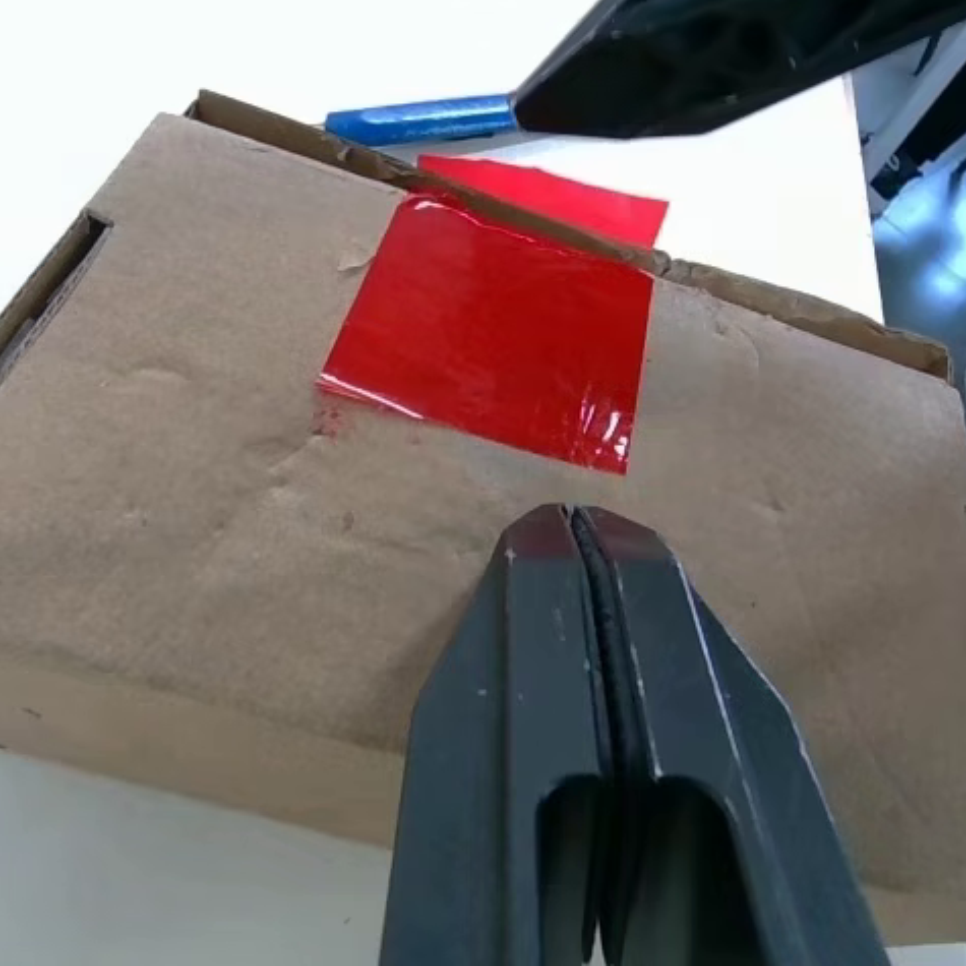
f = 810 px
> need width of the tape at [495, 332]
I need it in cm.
4 cm
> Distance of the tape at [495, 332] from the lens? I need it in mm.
123 mm
